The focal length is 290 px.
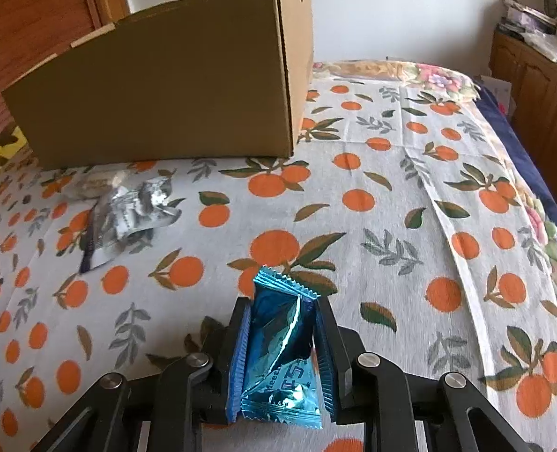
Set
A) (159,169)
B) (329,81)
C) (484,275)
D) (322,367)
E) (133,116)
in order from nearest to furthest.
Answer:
(322,367), (484,275), (133,116), (159,169), (329,81)

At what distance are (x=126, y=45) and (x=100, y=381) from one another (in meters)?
0.191

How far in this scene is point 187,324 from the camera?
0.134 metres

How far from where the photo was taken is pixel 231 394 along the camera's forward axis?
2.70 inches

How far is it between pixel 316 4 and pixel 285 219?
188.1cm

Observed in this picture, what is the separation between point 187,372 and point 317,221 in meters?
0.119

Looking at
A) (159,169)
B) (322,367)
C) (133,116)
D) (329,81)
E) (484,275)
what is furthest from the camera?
(329,81)

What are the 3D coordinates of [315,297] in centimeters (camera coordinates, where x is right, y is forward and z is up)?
(1.5, 11.2, -2.9)

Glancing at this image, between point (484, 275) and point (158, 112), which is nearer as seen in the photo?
point (484, 275)

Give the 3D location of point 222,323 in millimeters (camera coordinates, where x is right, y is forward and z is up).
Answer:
(-27, 133, -48)

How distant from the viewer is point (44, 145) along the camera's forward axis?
0.229 m

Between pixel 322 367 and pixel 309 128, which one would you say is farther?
pixel 309 128

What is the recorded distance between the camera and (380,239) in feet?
0.512

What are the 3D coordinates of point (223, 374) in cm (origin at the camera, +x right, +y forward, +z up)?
(-1.6, 7.2, -4.1)

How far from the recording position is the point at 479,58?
1365mm

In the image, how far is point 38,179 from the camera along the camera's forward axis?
254mm

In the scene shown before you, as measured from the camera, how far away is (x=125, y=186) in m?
0.213

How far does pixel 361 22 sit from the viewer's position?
1449 mm

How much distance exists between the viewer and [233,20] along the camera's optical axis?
0.132 m

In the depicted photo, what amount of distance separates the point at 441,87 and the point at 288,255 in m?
1.073

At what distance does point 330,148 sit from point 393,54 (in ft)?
6.170

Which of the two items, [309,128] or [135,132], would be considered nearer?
[135,132]
